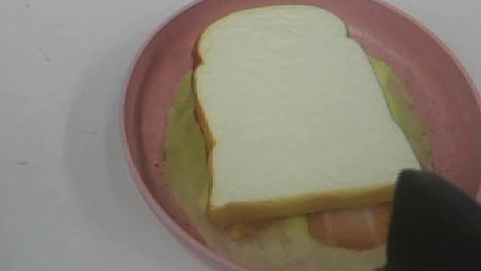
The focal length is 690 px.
Query: Estimate how far from the lens the round pink plate at pixel (149, 82) is. In m, please.
Result: 0.435 m
Query: In the direction the gripper is pointing, how far off is the sandwich at pixel (295, 110), in m?
Result: 0.235 m
Query: Which way, and how far, should the hand shift sideways to be centered on the sandwich at pixel (295, 110), in m?
Result: right: 0.062 m
Query: In the left-right direction, how far is the round pink plate at pixel (149, 82) from the fingers, in m?
Result: left: 0.019 m
